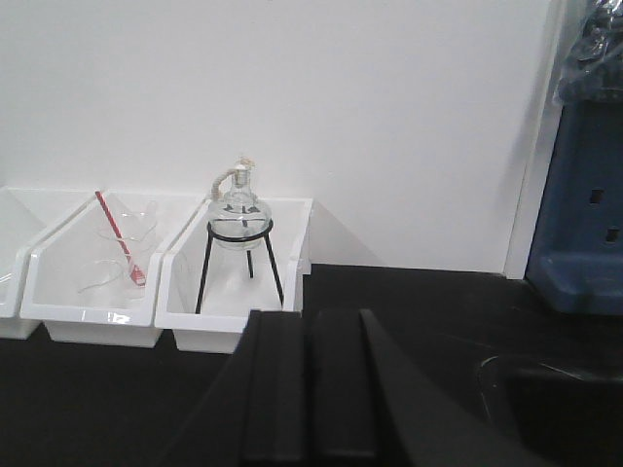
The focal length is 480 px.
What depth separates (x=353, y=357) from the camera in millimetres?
97

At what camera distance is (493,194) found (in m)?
0.683

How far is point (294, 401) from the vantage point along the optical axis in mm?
81

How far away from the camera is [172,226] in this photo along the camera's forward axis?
2.368ft

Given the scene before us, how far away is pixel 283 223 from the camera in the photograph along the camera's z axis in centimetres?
70.6

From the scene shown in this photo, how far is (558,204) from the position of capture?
649mm

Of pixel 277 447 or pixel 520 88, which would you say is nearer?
pixel 277 447

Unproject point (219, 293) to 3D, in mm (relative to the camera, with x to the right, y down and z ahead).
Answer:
(-129, 106, 684)

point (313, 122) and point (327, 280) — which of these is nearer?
point (313, 122)

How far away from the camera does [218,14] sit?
0.613 metres

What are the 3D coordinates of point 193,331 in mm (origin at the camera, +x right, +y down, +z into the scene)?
(-133, 128, 549)

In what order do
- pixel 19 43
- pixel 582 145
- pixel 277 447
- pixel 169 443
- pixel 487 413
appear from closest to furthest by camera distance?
pixel 277 447
pixel 169 443
pixel 487 413
pixel 582 145
pixel 19 43

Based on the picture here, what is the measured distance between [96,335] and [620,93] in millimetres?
655

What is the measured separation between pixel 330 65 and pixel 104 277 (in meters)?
0.418

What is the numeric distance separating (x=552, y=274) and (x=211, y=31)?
548 mm

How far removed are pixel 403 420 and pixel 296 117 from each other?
615 mm

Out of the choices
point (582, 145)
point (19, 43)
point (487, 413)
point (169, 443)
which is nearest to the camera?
point (169, 443)

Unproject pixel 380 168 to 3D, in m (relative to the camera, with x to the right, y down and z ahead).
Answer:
(0.099, -0.071, 0.683)

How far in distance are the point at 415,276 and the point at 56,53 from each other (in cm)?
59.1

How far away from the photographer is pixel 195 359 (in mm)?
568

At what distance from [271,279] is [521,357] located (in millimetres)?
341

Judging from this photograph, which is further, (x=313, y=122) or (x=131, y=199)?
(x=131, y=199)

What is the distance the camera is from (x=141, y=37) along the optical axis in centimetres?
63.4
